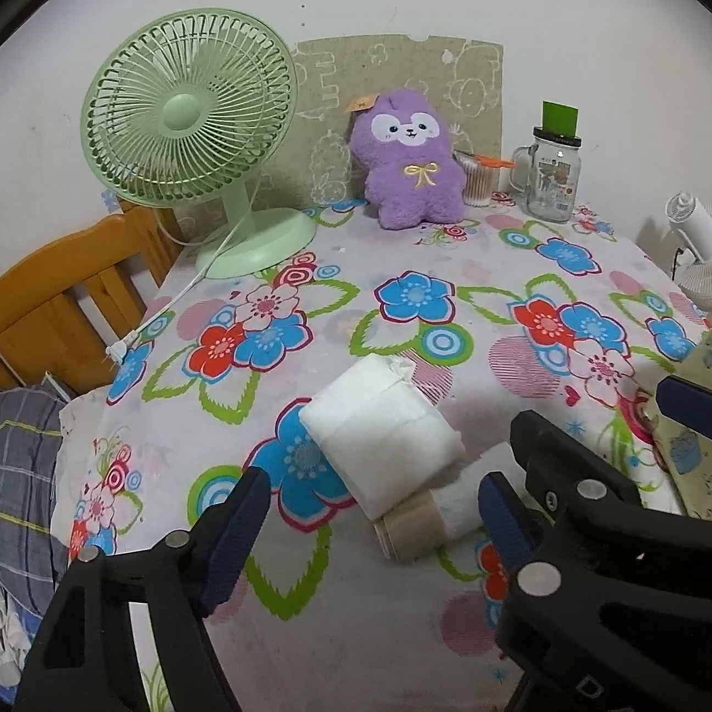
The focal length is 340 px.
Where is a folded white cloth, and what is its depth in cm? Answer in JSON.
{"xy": [380, 433], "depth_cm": 19.0}
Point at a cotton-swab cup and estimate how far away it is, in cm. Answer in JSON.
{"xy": [478, 184], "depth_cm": 42.0}
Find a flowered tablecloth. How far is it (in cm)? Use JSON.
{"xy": [424, 307], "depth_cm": 29.6}
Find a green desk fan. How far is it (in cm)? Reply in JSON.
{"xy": [194, 126], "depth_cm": 19.6}
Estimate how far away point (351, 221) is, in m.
0.433
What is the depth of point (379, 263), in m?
0.350
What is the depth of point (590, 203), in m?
0.525
